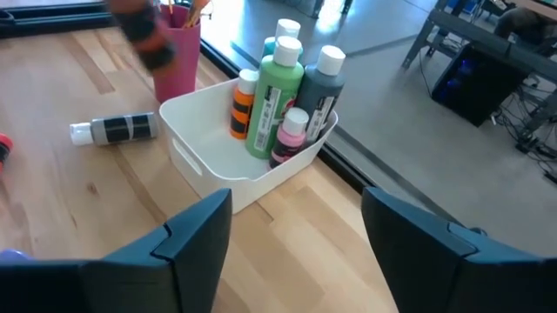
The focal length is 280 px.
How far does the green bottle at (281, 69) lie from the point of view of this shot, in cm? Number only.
30.8
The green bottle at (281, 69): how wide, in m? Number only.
0.047
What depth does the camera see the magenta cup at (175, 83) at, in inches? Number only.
16.2
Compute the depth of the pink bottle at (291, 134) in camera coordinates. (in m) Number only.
0.328
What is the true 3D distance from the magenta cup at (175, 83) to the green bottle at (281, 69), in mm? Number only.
185
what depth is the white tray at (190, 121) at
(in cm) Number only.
36.7
